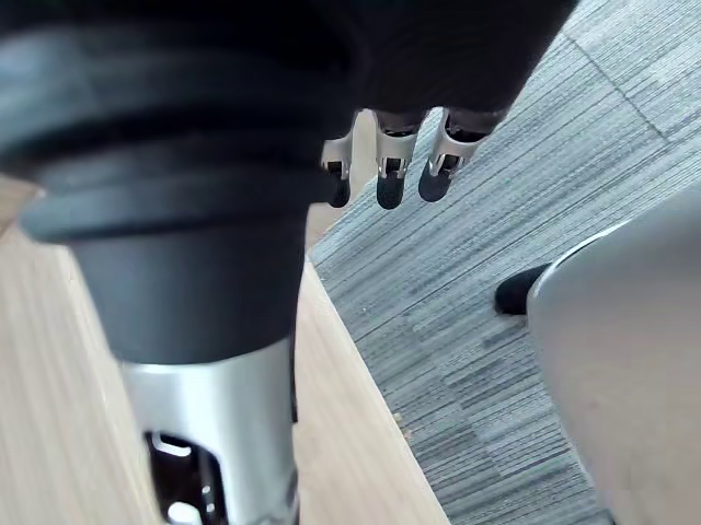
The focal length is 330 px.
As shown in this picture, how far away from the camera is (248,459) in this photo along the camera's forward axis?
0.061 meters

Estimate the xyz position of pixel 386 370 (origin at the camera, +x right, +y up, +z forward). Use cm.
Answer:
(8.5, -17.7, 61.3)

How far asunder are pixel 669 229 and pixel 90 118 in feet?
0.662

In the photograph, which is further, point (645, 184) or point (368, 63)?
point (645, 184)

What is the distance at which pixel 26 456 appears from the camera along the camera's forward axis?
0.924ft

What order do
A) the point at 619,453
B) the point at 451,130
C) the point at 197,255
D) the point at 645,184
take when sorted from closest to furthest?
1. the point at 197,255
2. the point at 451,130
3. the point at 619,453
4. the point at 645,184

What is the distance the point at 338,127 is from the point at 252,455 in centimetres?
6.6

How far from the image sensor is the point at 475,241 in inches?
22.36

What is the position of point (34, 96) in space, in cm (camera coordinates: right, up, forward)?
(-4.1, 2.4, 4.3)

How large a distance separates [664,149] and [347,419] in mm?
644

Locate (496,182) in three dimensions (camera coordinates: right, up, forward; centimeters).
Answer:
(26.8, 16.1, 56.3)

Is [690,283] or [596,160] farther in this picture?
[596,160]

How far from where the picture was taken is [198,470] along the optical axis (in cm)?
6.0

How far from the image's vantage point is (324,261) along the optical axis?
2.254 ft

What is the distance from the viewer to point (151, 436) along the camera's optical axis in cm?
6.1

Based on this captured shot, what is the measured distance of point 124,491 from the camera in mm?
231

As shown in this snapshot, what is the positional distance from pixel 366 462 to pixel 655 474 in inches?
18.16

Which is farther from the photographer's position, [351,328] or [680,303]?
[351,328]

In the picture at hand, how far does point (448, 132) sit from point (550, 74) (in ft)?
1.922

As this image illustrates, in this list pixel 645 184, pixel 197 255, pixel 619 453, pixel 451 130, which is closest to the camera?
pixel 197 255

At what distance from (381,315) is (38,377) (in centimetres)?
48.4

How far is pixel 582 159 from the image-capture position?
514mm

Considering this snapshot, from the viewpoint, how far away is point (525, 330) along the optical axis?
52.7cm
